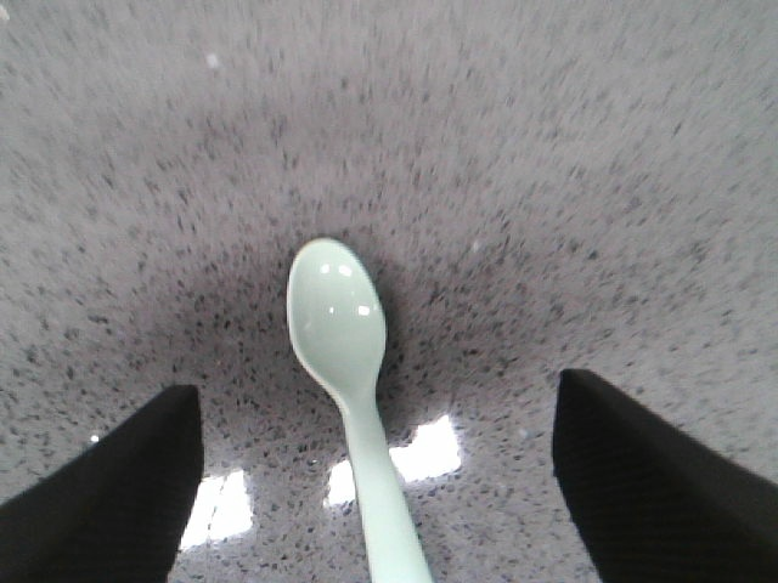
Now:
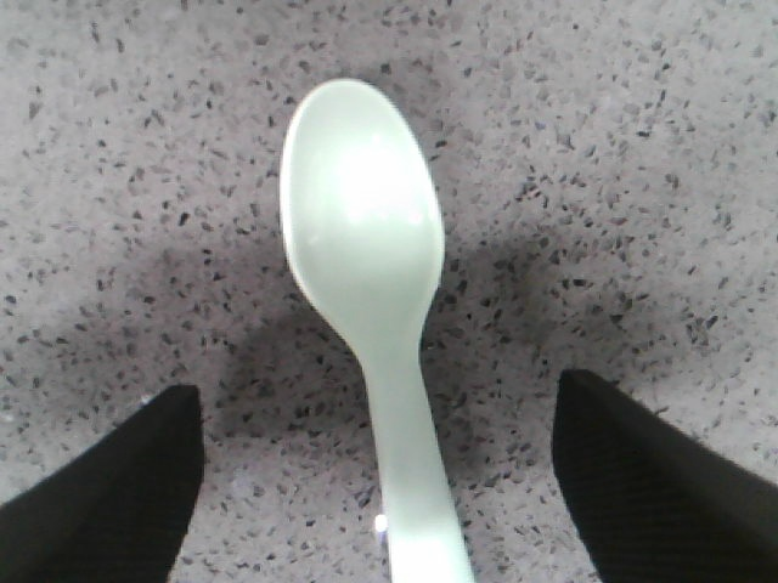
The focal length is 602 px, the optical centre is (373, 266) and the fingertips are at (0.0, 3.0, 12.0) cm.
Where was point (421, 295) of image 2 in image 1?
[374, 362]
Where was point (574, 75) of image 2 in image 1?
[454, 230]
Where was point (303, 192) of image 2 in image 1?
[300, 299]
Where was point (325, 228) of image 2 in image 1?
[314, 320]
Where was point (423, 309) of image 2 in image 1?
[376, 371]
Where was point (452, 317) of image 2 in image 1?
[395, 378]
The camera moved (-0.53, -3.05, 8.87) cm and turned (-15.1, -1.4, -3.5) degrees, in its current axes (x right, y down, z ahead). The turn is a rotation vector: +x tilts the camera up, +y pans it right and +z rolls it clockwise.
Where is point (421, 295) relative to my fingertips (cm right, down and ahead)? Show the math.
Match in image 1: (374, 362)
Lens distortion: small
Without the rotation = (374, 362) rotated by (15.1, 1.4, 3.5) degrees = (388, 203)
Parallax in y = 203 - 295 = -92 px
Pixels from centre = 203 - 266 = -63 px
Depth = (focal length * move down - pixels from centre * move ahead) / parallax = (602 * (-3.05) - (-63) * 8.87) / (-92) = (-1836.1 - (-558.81)) / (-92) = -1277.29 / (-92) = 13.9 cm
Right of the camera = (x - centre x) * depth / focal length = (421 - 373) * 13.9 / 602 = 1.1 cm
Down from the camera = (y - centre y) * depth / focal length = (295 - 266) * 13.9 / 602 = 0.7 cm
Offset = (right, down, depth) - fingertips = (1.1, 0.7, 13.9) - (0.0, 3.0, 12.0) = (1.1, -2.3, 1.9) cm
Between the fingers? no
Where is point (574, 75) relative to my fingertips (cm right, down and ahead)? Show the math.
Match in image 1: (454, 230)
Lens distortion: small
Without the rotation = (454, 230) rotated by (15.1, 1.4, 3.5) degrees = (481, 70)
Parallax in x = 481 - 574 = -93 px
Pixels from centre = 481 - 373 = 108 px
Depth = (focal length * move right - pixels from centre * move ahead) / parallax = (602 * (-0.53) - 108 * 8.87) / (-93) = (-319.06 - 957.96) / (-93) = -1277.02 / (-93) = 13.7 cm
Right of the camera = (x - centre x) * depth / focal length = (574 - 373) * 13.7 / 602 = 4.6 cm
Down from the camera = (y - centre y) * depth / focal length = (75 - 266) * 13.7 / 602 = -4.3 cm
Offset = (right, down, depth) - fingertips = (4.6, -4.3, 13.7) - (0.0, 3.0, 12.0) = (4.6, -7.3, 1.7) cm
Between the fingers? no
